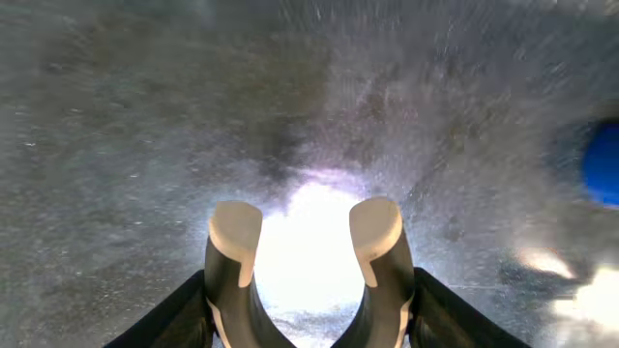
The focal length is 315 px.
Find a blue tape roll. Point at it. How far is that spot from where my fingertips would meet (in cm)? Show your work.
Where the fingertips would meet: pixel (303, 291), depth ≈ 9.6 cm
Blue tape roll: pixel (604, 164), depth ≈ 29.4 cm
Forward = object depth - fingertip depth = 29.4 - 9.6 = 19.8 cm
Right of the fingertips ≈ 28.5 cm
Down from the fingertips ≈ -4.5 cm
Distance = √(forward² + right² + down²) = √(19.8² + 28.5² + (-4.5)²) = 35.0 cm
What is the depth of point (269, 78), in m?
0.286
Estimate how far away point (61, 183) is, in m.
0.282
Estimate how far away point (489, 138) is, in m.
0.306
